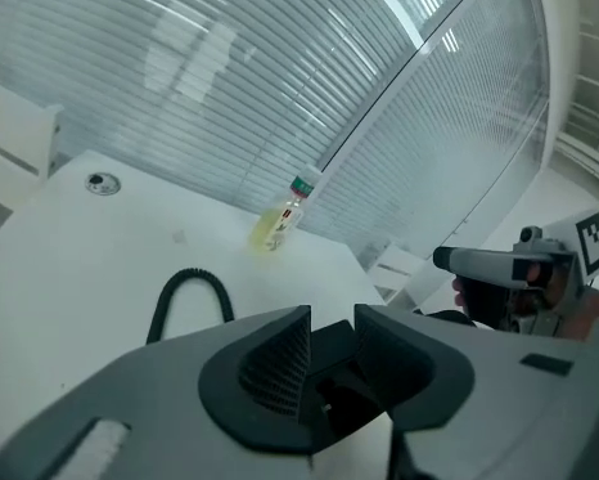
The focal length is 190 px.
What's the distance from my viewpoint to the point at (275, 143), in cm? 43.1 cm.
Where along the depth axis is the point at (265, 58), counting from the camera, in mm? 293 mm.
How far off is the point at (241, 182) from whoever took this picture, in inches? 18.6 in.
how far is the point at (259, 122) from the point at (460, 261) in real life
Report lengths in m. 0.443 m.
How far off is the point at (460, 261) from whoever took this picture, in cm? 12.6 cm.
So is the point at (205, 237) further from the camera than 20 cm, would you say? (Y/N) Y.
